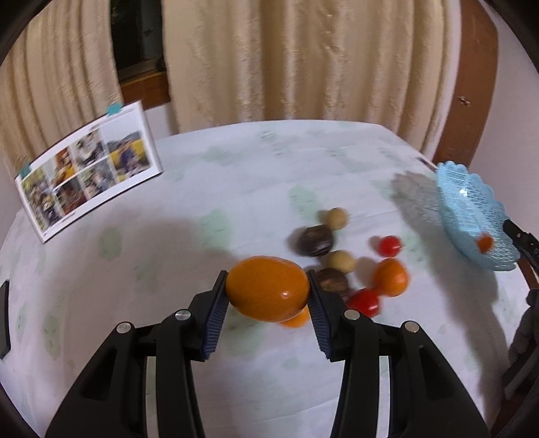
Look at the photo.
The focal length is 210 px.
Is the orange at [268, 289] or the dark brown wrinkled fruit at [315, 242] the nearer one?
Of the dark brown wrinkled fruit at [315, 242] and the orange at [268, 289], the one nearer the lens is the orange.
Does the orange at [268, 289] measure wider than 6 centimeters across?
nope
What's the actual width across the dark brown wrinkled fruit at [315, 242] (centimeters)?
Width-wise, the dark brown wrinkled fruit at [315, 242] comes in at 3.7 centimeters.
